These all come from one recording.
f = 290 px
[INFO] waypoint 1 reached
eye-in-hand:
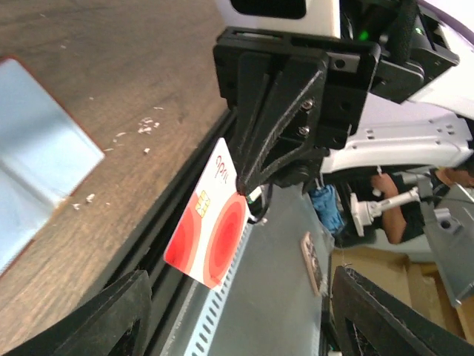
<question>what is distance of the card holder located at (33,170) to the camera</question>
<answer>21.0 cm</answer>
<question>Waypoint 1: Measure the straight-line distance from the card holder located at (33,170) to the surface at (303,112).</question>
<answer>19.5 cm</answer>
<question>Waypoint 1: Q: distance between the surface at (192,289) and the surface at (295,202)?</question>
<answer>45.5 cm</answer>
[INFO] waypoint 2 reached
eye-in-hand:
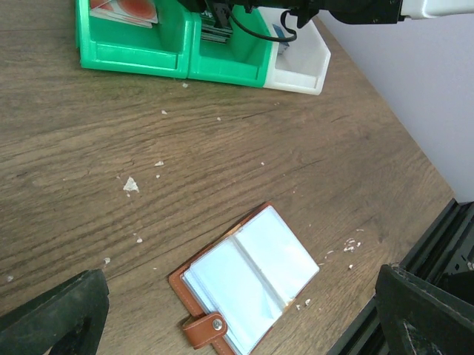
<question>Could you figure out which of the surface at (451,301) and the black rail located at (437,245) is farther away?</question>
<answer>The black rail located at (437,245)</answer>
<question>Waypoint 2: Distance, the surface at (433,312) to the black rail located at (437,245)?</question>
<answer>53.6 cm</answer>
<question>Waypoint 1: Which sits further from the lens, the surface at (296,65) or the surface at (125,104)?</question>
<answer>The surface at (125,104)</answer>
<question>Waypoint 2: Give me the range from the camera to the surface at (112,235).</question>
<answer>26.8 cm</answer>
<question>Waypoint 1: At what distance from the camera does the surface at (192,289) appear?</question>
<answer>34.2 cm</answer>
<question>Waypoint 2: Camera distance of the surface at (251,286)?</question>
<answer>29.5 cm</answer>
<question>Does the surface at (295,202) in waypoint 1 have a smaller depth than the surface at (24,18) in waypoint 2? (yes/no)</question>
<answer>No</answer>
